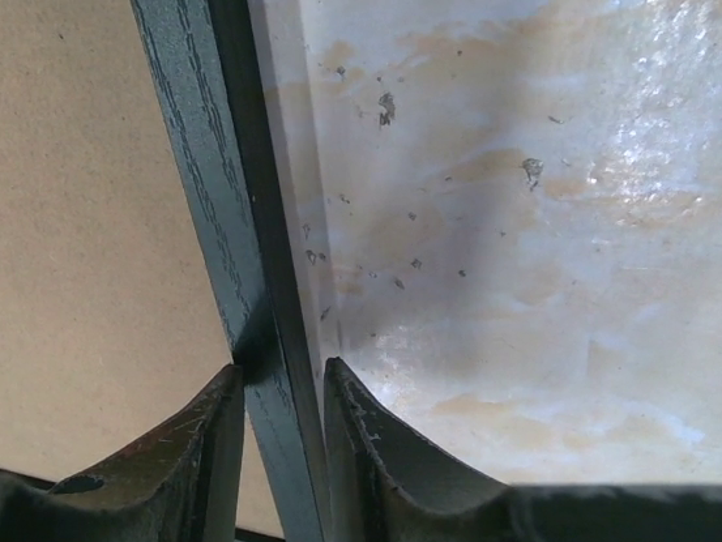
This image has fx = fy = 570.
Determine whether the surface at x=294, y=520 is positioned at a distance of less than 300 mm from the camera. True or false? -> True
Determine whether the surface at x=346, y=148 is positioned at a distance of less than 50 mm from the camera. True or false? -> False
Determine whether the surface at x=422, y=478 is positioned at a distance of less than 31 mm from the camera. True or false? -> False
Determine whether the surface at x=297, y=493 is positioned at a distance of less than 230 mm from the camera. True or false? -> True
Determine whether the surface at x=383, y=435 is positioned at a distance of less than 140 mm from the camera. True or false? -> True
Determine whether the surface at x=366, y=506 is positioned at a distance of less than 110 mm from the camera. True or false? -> True
